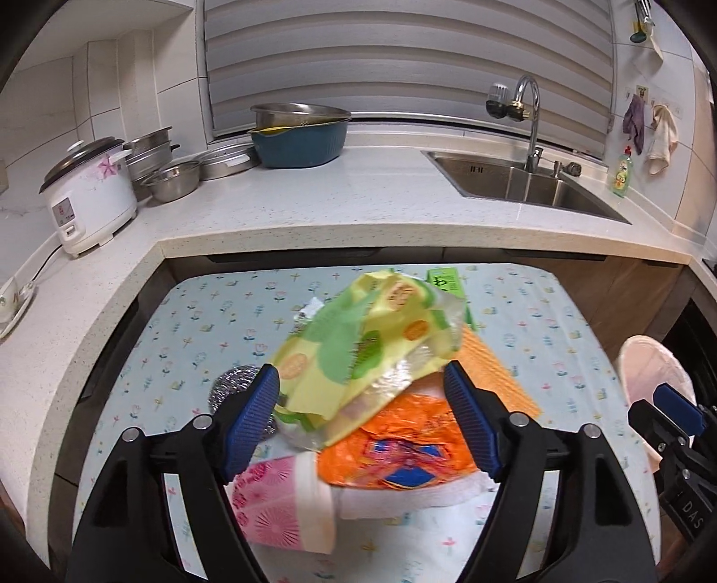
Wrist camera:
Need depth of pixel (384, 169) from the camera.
0.602 m
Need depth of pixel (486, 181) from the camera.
0.806 m
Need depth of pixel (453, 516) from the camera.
0.159 m
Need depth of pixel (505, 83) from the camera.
0.671 m
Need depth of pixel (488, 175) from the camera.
0.794 m
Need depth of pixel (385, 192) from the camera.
0.483 m
